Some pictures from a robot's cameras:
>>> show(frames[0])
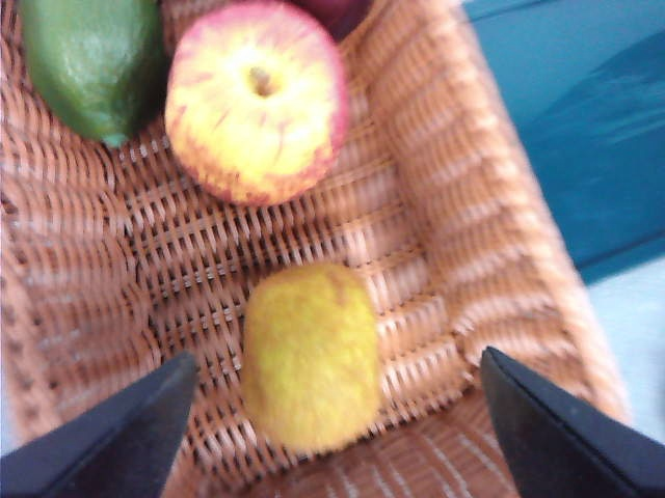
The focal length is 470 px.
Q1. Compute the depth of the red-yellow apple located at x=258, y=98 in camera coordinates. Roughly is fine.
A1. 164 millimetres

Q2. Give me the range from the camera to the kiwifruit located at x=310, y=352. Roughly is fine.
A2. 163 millimetres

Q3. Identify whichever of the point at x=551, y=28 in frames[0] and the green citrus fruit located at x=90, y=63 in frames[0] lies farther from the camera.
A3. the point at x=551, y=28 in frames[0]

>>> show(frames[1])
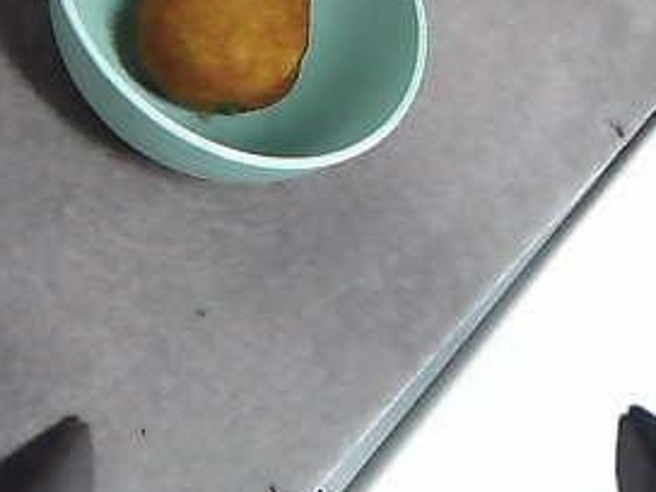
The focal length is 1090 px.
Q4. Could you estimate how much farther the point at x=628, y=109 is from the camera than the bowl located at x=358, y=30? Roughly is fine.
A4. 96 millimetres

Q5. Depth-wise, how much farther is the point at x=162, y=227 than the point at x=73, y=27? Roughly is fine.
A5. 51 millimetres

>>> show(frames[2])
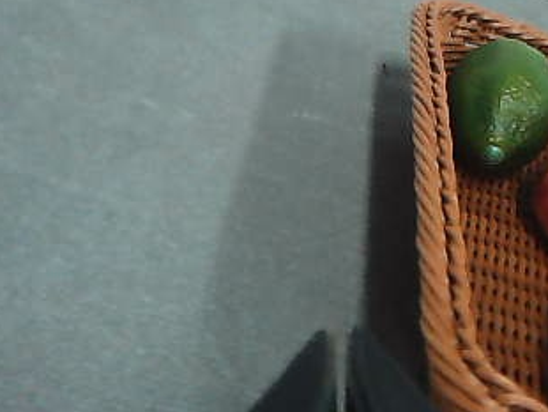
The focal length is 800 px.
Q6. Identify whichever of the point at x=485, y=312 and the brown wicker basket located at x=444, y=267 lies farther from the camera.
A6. the point at x=485, y=312

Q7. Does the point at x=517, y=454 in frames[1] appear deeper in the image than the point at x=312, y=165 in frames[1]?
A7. yes

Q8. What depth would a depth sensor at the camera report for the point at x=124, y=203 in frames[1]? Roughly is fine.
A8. 343 millimetres

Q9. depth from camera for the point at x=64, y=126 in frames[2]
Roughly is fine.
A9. 333 millimetres

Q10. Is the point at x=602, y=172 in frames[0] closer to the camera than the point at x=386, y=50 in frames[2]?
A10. yes

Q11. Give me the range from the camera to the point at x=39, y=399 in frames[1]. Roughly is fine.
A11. 311 millimetres

